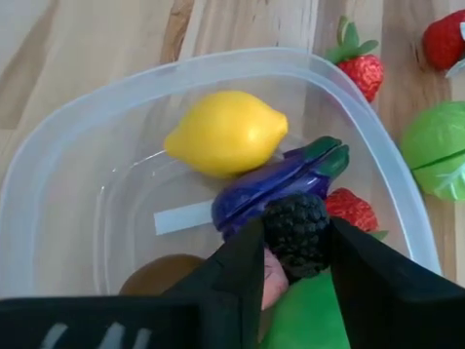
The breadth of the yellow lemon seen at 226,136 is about 0.045 meters.
